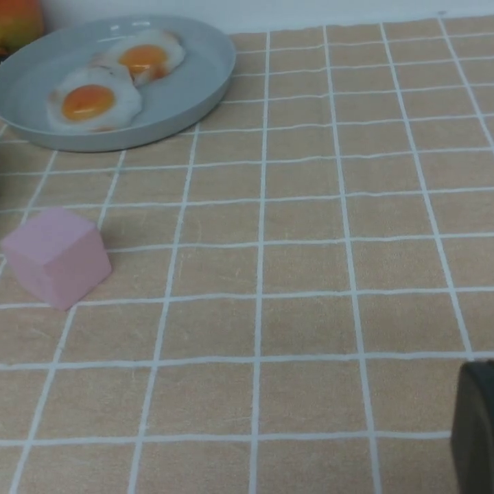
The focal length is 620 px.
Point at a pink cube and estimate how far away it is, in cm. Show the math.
Location: (54, 248)
Endpoints: (31, 218), (86, 293)
Size in pixels = √((86 - 31)² + (293 - 218)²) = 93 px
Real size ≈ 4.7 cm
Depth = focal length · real size / size in pixels = 620 · 4.7 / 93 = 31.3 cm
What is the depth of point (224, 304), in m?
0.313
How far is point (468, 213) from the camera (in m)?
0.346
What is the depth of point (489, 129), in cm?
40.4
